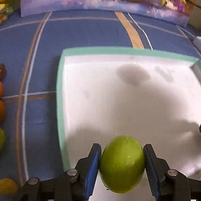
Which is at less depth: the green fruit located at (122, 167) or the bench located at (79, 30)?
The green fruit is the nearer one.

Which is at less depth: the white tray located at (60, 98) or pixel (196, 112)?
The white tray located at (60, 98) is the nearer one.

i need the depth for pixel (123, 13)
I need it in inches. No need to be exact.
About 14in from the camera.

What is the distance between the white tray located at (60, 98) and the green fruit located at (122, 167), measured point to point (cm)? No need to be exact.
Roughly 10cm in a straight line.

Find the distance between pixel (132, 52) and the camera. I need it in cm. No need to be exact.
The camera is 22cm from pixel (132, 52).

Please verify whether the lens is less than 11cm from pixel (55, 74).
No

